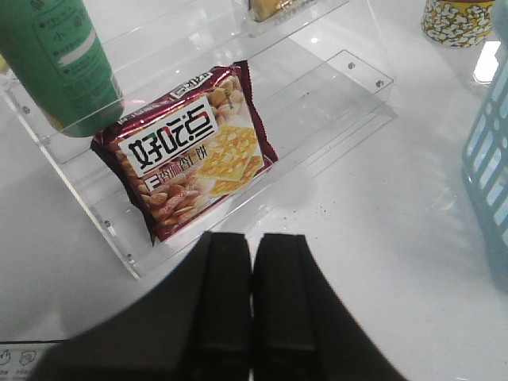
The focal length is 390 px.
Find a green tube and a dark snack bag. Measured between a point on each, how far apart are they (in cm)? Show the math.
Green tube: at (50, 44), depth ≈ 26.0 cm
Dark snack bag: at (191, 150), depth ≈ 33.2 cm
Offset across the image ≈ 10.5 cm
Depth offset = 33.2 - 26.0 = 7.2 cm
Total distance = √(offset across the image² + depth offset²) = √(10.5² + 7.2²) = 12.7 cm
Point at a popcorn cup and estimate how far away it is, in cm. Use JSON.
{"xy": [459, 23], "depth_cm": 49.3}
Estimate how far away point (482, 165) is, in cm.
35.8
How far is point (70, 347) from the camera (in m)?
0.06
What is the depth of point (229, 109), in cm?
33.9
